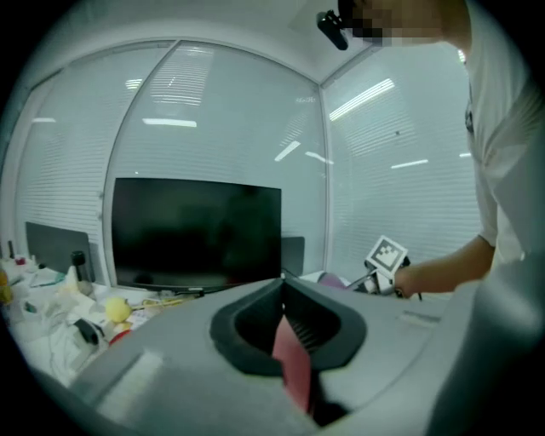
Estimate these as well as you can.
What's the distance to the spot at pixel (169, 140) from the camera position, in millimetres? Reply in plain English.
From the lens, the spot at pixel (169, 140) is about 449 mm away.
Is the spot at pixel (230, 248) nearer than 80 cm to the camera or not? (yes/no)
yes
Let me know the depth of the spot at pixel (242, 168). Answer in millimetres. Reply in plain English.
From the lens, the spot at pixel (242, 168) is about 614 mm away.
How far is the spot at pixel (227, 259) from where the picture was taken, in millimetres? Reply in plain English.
Relative to the camera, the spot at pixel (227, 259) sits at a depth of 419 mm.
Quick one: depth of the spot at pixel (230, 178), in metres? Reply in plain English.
The spot at pixel (230, 178) lies at roughly 0.590 m from the camera.
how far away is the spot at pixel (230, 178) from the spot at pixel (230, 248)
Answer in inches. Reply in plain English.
A string stretched from the spot at pixel (230, 248) to the spot at pixel (230, 178) would measure 13.6 in.
